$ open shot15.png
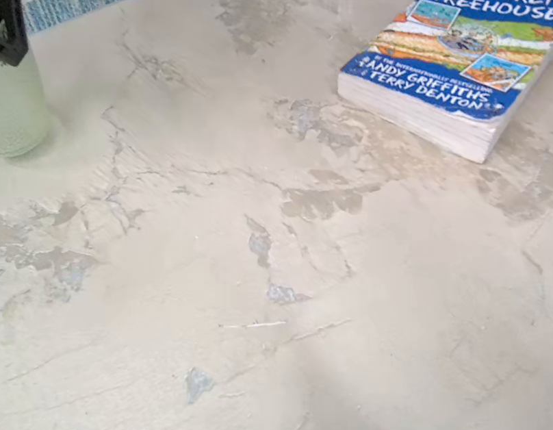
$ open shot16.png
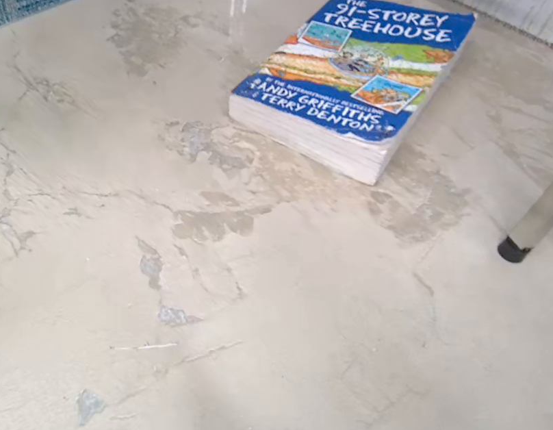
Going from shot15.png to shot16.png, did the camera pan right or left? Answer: right
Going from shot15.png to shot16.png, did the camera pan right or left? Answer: right
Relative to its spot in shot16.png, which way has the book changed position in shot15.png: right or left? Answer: right
